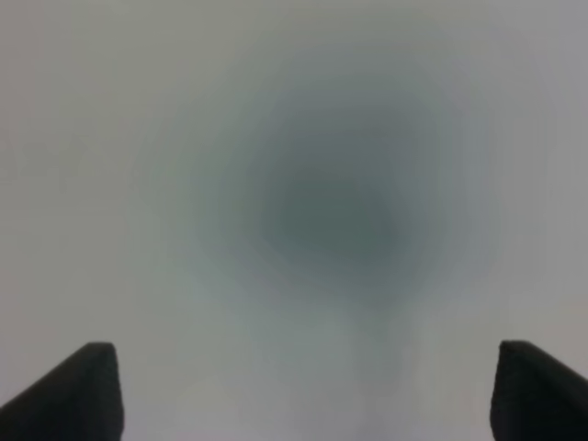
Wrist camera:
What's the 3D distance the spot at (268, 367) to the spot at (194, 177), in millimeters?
138 mm
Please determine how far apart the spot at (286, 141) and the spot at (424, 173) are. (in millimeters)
92 mm
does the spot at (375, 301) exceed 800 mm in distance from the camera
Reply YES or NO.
NO
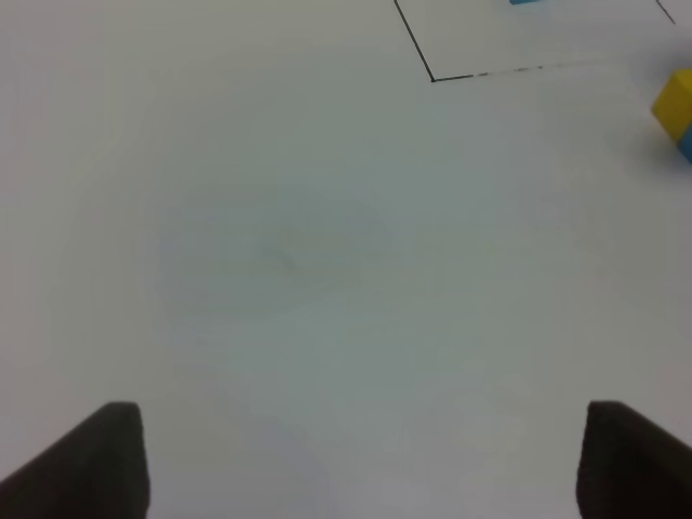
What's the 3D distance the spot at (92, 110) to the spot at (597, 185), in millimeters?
358 mm
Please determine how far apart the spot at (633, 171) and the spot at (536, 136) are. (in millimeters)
67 mm
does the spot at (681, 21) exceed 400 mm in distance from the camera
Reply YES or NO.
YES
